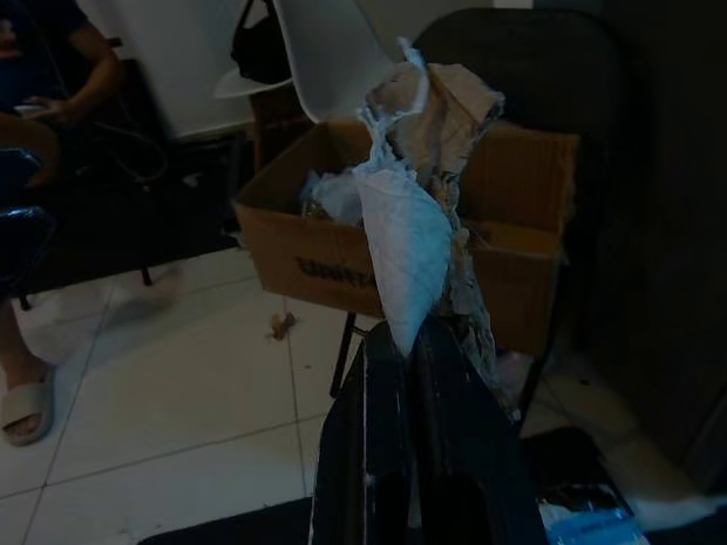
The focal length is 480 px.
How much distance lies between the spot at pixel [374, 189] and the spot at pixel [496, 27], point to point? Measure in meters. Just the number.
=> 0.806
How much distance lies between the spot at pixel [221, 472] and the spot at pixel [320, 492], point to point? Measure in meters. Just the number.
=> 0.982
How much distance lies between the spot at pixel [624, 288] and the spot at pixel [387, 360], point to point? Measure in meters. Just the number.
=> 0.878
depth from camera for the spot at pixel [221, 472]
Measure in meters. Just the number.
=> 0.941
Is the spot at pixel [496, 27] less than 0.6 meters away from where the picture was taken? Return a boolean.
=> False
Compute the depth of the spot at pixel [459, 381] in camera coordinates. Measure in meters. Just the number.
=> 0.076
Report the depth value at the spot at pixel [320, 492]. Measure in meters. Just the number.
=> 0.068
